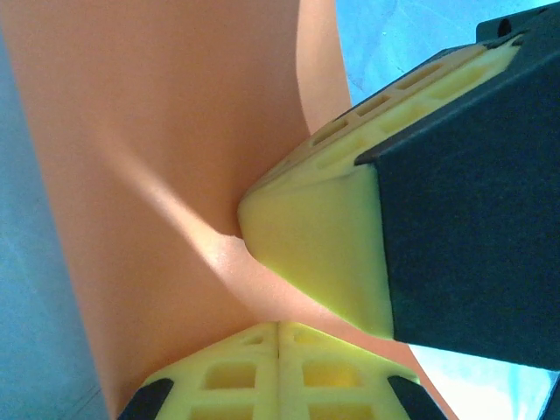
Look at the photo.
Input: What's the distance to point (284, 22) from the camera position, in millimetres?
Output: 90mm
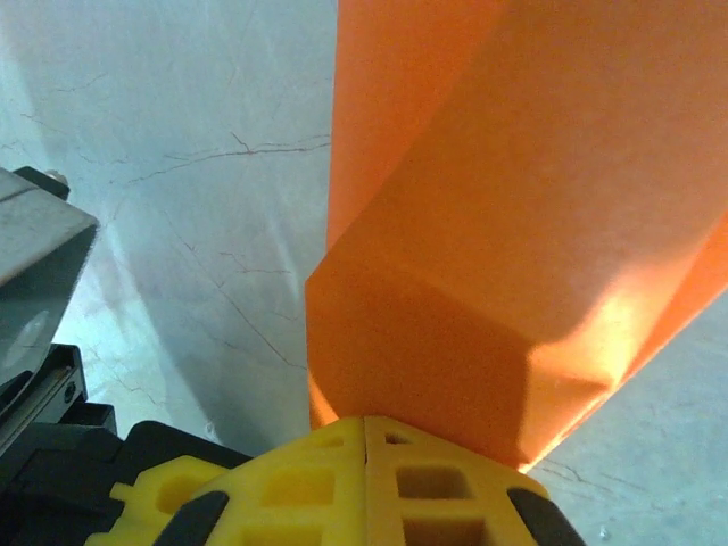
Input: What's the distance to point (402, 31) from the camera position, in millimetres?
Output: 68mm
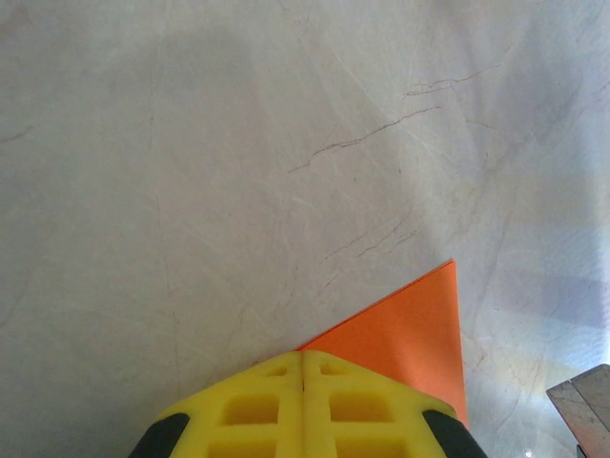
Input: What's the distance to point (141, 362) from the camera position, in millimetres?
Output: 70mm
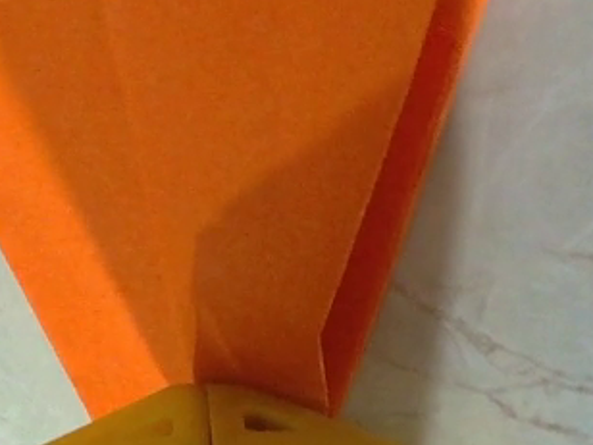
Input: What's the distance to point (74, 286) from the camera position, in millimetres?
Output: 97mm
